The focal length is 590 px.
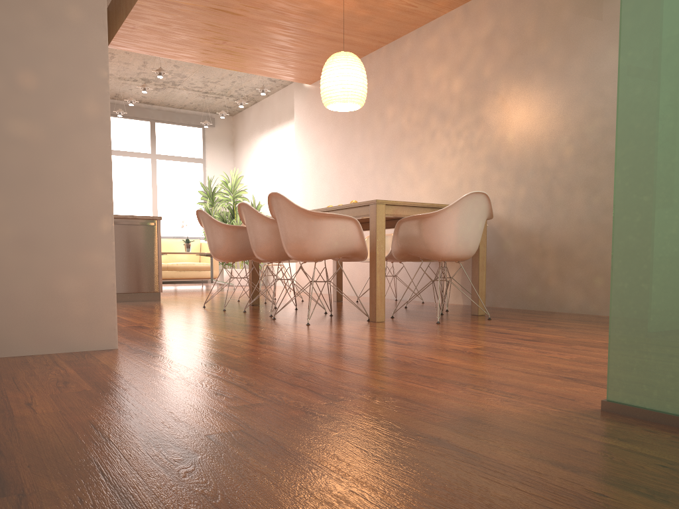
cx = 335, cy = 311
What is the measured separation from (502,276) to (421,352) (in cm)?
287

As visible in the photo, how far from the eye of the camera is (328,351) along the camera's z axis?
103 inches

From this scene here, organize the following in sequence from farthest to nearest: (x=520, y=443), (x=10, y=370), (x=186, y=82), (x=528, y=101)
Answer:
(x=186, y=82) > (x=528, y=101) > (x=10, y=370) > (x=520, y=443)

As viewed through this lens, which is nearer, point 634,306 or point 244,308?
point 634,306

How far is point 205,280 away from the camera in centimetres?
902

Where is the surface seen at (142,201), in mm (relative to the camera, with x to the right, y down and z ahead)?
(-3640, -2074, 11078)

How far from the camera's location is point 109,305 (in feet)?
8.76

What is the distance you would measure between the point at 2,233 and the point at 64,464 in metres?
1.66

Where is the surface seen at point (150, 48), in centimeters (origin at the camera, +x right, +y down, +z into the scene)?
(-205, -293, 651)

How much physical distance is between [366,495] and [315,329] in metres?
2.51

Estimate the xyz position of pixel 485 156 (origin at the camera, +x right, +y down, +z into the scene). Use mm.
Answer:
(1357, -1406, 5296)

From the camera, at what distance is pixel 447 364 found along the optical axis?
226 cm

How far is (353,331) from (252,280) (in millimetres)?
2370

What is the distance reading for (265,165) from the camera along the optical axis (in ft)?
35.3

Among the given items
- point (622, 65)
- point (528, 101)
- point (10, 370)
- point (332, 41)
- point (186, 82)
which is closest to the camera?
point (622, 65)

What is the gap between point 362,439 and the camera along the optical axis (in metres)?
1.30

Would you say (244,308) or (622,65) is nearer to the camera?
(622,65)

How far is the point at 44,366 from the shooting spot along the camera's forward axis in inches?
87.8

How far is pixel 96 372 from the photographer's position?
212cm

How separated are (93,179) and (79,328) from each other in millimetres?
666

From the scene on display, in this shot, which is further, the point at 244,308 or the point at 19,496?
the point at 244,308

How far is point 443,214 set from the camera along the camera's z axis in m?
3.81

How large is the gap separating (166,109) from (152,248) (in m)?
6.09
